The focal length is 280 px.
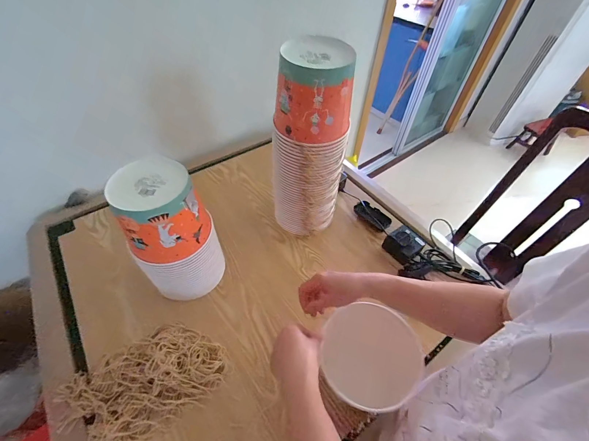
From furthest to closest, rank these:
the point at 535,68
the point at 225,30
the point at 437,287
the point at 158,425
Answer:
the point at 535,68
the point at 225,30
the point at 158,425
the point at 437,287

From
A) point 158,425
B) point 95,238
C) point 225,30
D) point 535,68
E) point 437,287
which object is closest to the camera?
point 437,287

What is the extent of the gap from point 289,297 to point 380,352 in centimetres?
22.8

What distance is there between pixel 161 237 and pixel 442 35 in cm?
220.3

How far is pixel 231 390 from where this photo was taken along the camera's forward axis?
518 mm

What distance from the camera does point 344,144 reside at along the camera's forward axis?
57.0 centimetres

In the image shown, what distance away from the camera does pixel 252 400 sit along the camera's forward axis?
0.514m

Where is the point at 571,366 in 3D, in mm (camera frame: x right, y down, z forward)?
(218, 115, 218)

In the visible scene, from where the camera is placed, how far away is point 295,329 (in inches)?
23.39

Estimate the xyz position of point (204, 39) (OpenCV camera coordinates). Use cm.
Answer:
(-19.2, -38.5, 58.9)

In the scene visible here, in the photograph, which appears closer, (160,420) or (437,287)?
(437,287)

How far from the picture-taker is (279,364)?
55.5cm

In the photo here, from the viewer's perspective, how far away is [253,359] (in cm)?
55.3

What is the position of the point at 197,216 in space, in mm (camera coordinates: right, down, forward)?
(-178, -8, 506)

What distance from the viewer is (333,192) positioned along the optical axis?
0.668 metres

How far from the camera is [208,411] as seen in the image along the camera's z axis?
0.494 metres

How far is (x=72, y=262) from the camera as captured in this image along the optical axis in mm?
674

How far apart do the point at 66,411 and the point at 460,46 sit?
2.651m

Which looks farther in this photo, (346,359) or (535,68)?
(535,68)

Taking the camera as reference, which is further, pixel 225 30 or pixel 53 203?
pixel 53 203

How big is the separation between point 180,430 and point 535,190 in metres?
1.346

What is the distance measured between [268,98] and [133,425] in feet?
2.331

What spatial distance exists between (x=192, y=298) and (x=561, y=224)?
1.229 m
